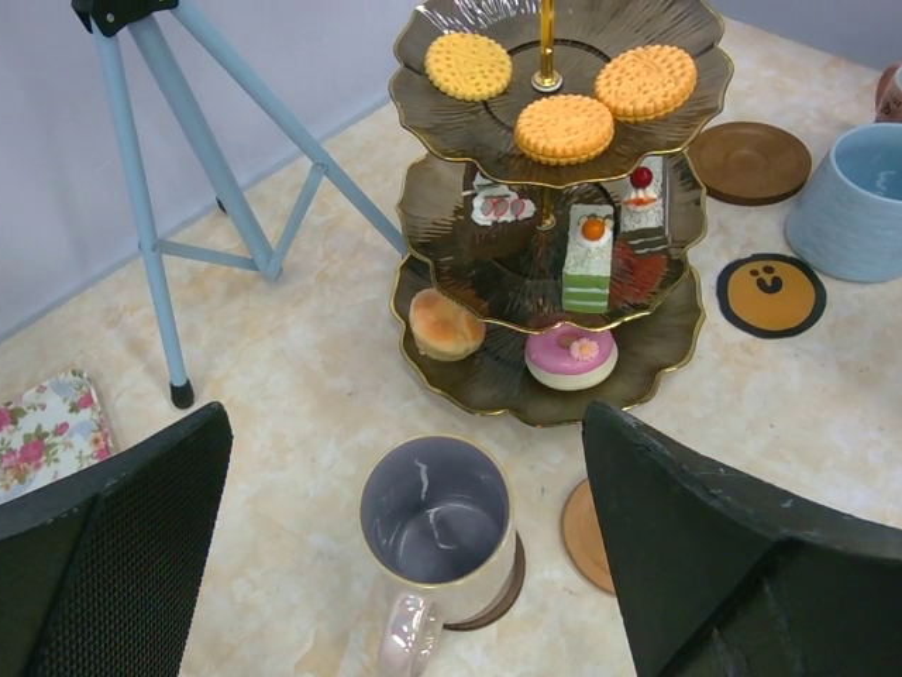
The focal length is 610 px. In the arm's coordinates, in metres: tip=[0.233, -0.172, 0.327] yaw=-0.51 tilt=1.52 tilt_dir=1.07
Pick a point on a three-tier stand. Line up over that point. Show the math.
Three-tier stand: pixel (485, 254)
Spot straight below the gripper: (490, 653)
Gap right in the image ≈ 0.024 m
Gap up in the image ≈ 0.220 m
Image right, in the arm's axes = (cos(yaw), sin(yaw)) = (cos(-0.51), sin(-0.51)) = (0.873, -0.488)
Image up, in the arm's axes = (-sin(yaw), cos(yaw)) = (0.488, 0.873)
Move = gap right * image right + gap up * image up = 0.024 * (0.873, -0.488) + 0.220 * (0.488, 0.873) = (0.128, 0.180) m
Goal = tip + move = (0.233, -0.172) + (0.128, 0.180) = (0.361, 0.008) m
Distance to move = sqrt(0.128^2 + 0.180^2) = 0.221 m
Lined up to begin with (within 0.02 m)? 0.221 >= 0.02, so no
